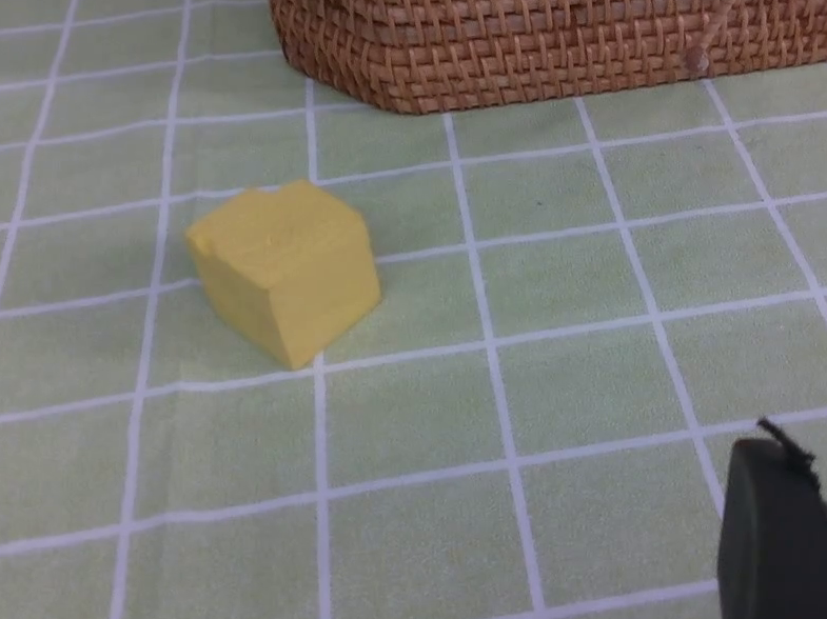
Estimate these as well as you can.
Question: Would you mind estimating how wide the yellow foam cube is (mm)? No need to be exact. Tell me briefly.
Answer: Around 50 millimeters, I'd say.

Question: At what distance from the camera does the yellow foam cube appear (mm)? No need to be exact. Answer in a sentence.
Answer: I'd say 247 millimeters.

